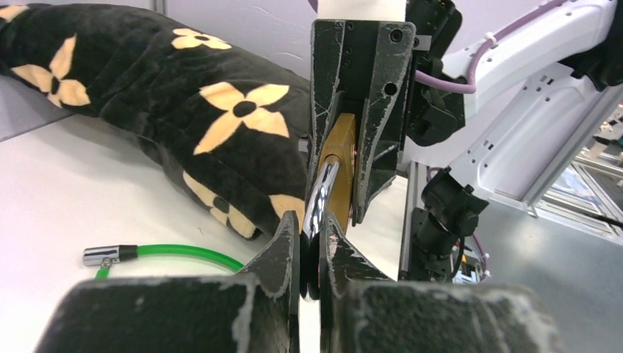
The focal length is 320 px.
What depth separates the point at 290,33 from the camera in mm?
739

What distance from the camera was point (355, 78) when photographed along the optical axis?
212 mm

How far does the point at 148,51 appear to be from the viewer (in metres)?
0.497

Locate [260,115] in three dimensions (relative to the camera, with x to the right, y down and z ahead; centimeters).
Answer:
(-8.1, -9.0, 45.6)

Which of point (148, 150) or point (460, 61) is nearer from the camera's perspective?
point (460, 61)

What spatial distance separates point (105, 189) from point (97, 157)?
9.6cm

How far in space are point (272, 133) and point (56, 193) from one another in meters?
0.344

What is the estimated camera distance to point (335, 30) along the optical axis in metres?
0.195

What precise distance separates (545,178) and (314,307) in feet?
2.675

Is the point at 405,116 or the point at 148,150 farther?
the point at 148,150

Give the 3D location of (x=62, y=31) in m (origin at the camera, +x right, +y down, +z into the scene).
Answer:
(-0.415, -0.237, 0.512)

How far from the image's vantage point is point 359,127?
195 millimetres

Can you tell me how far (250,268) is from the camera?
8.5cm

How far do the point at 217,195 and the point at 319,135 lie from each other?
0.279 metres

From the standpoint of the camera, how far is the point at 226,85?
47.0 centimetres

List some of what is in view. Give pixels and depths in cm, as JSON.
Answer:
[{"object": "chrome shackle", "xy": [322, 190], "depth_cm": 13.5}]

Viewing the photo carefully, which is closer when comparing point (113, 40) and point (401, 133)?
point (401, 133)

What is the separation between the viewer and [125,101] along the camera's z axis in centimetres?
46.5
